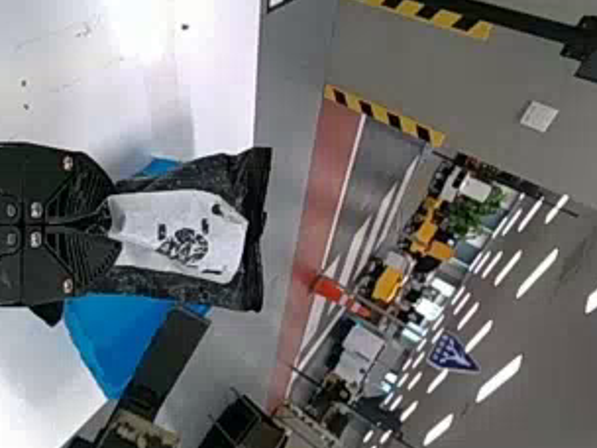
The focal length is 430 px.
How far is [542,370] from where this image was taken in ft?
16.954

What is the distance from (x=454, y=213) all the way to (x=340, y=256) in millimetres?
5283

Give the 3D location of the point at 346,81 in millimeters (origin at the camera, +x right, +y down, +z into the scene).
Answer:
(286, -874, 2647)

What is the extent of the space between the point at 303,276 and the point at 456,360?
1.906 m

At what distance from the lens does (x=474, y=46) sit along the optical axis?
2164 mm

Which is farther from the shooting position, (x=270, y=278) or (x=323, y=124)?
(x=270, y=278)

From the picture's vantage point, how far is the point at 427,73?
2361mm

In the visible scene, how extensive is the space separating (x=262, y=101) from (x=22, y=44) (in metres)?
1.974

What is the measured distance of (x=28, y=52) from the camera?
0.326 metres

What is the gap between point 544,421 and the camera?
15.474 feet

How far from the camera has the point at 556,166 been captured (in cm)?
228.4

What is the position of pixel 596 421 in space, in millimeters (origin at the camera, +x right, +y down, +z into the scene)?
(2728, 1829, 4208)

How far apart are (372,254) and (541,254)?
257.0 cm

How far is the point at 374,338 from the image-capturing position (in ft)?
25.819

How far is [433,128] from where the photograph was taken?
2522 millimetres

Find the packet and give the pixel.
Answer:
(181, 234)

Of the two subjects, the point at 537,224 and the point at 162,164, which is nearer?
the point at 162,164

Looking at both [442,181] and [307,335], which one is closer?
[307,335]
